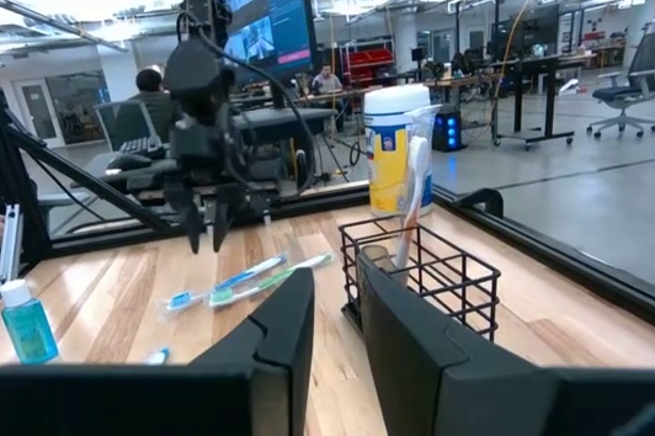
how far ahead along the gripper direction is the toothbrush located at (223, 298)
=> 33.6 cm
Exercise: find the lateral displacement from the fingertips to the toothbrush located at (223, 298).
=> left 10.6 cm
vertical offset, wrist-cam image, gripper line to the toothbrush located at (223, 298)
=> down 21.6 cm
